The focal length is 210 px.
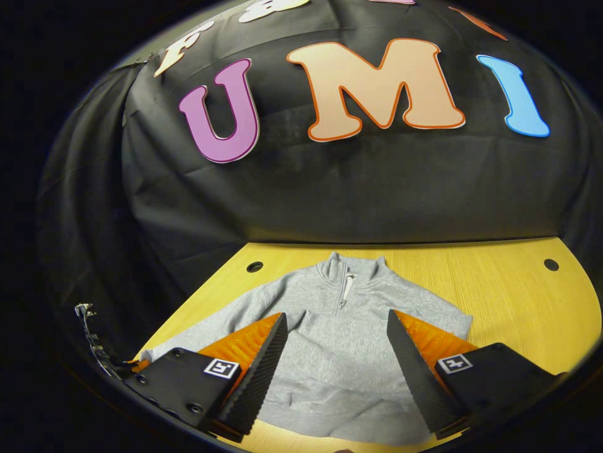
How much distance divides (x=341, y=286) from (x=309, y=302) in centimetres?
7.7

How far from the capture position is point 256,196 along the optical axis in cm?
57.6

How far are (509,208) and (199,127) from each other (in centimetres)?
87.4

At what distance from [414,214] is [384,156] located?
175mm

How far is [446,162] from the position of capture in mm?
341

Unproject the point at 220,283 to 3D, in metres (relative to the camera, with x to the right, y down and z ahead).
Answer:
(-0.253, 0.191, 0.562)

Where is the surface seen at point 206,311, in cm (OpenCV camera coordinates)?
(-26.7, 25.1, 46.1)

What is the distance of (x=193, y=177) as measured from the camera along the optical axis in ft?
1.899

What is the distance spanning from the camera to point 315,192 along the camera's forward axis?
514mm

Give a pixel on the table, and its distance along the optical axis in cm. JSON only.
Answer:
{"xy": [499, 283], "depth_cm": 25.4}

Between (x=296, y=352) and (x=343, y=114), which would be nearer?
(x=296, y=352)

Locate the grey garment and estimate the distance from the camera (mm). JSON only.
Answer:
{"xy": [335, 340], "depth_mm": 287}

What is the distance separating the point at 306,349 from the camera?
0.277 m

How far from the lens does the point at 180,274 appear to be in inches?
30.62

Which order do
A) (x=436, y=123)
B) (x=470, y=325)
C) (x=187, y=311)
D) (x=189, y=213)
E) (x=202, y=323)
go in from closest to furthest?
1. (x=470, y=325)
2. (x=436, y=123)
3. (x=202, y=323)
4. (x=187, y=311)
5. (x=189, y=213)

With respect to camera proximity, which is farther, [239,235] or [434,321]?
[239,235]

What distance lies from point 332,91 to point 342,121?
0.088 metres

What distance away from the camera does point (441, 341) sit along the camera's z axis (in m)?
0.075

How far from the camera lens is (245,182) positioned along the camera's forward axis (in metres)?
0.552
